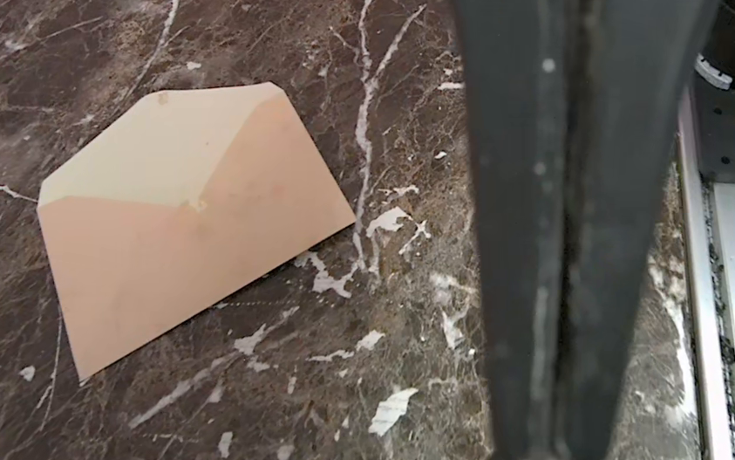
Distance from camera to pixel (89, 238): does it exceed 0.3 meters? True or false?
True.
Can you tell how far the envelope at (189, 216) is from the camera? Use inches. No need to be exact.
15 inches.
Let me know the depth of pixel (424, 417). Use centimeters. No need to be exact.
31 centimeters.
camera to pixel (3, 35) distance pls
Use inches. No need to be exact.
21 inches.
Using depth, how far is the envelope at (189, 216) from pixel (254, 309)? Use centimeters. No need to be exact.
7 centimeters.
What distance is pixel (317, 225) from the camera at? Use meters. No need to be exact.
0.38 meters.
